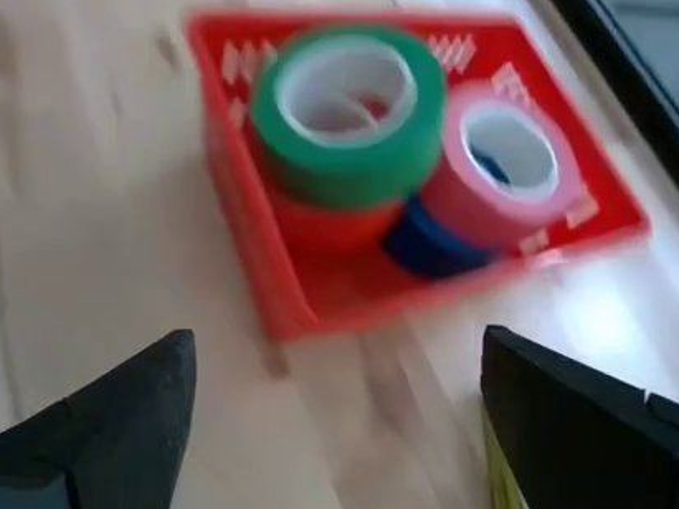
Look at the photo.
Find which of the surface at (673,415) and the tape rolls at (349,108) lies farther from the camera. The more distant is the tape rolls at (349,108).
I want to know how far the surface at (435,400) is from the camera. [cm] Close to 20.7 cm.
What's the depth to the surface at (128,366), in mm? 85 mm, roughly.
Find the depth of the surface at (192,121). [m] Around 0.222 m.
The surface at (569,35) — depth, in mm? Depth: 369 mm.
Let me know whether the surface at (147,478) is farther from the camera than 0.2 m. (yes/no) no
